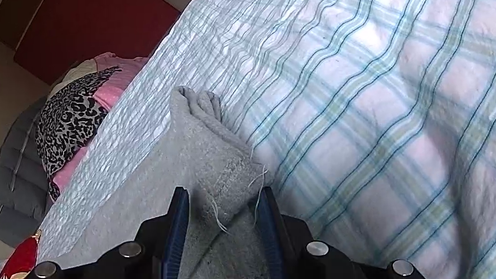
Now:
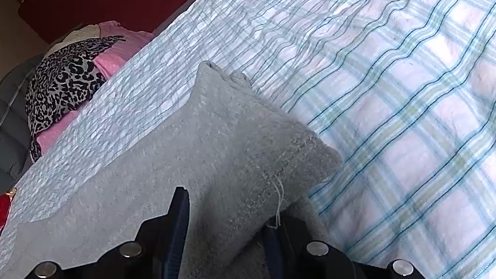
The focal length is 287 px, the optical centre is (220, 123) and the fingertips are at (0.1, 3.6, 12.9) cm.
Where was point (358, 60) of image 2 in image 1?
[291, 67]
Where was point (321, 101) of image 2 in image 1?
[262, 112]
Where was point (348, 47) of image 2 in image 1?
[285, 55]
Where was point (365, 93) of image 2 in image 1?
[296, 98]
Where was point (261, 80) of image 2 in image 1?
[227, 96]
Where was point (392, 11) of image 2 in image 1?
[324, 9]
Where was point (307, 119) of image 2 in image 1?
[251, 130]
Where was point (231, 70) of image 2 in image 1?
[203, 91]
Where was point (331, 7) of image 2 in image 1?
[282, 12]
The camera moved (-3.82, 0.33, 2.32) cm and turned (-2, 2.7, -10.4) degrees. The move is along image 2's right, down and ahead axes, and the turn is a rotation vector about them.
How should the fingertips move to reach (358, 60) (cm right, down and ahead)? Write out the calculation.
In image 1: (291, 67)
Lens distortion: too large to triangulate
Estimated depth ≈ 15.4 cm
Right of the camera ≈ 8.2 cm
Down from the camera ≈ -3.8 cm
From the fingertips = (right, down, depth) − fingertips = (8.2, -3.8, 15.4) − (0.1, 3.6, 12.9) = (8.1, -7.4, 2.5) cm
Would the fingertips close on that exact spot? no
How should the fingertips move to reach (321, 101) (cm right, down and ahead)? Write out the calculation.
In image 1: (262, 112)
Lens distortion: too large to triangulate
Estimated depth ≈ 15.6 cm
Right of the camera ≈ 5.8 cm
Down from the camera ≈ -1.3 cm
From the fingertips = (right, down, depth) − fingertips = (5.8, -1.3, 15.6) − (0.1, 3.6, 12.9) = (5.7, -4.9, 2.7) cm
Would the fingertips close on that exact spot? no
